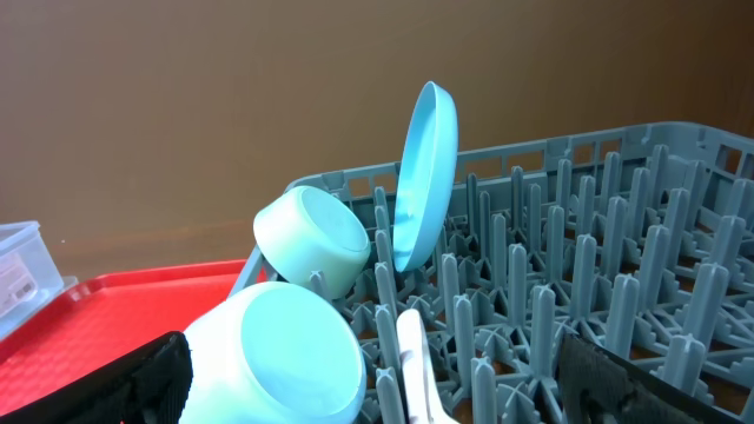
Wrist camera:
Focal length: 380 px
Input: left or right to line up w/ the blue bowl seen at (x=289, y=352)?
Output: The blue bowl seen at (x=289, y=352)? left.
Input: In the end effector's frame, what is the left/right and up/down move toward the white utensil seen at (x=411, y=365), in cm? A rough figure will do.
Output: 3 cm right and 13 cm down, roughly.
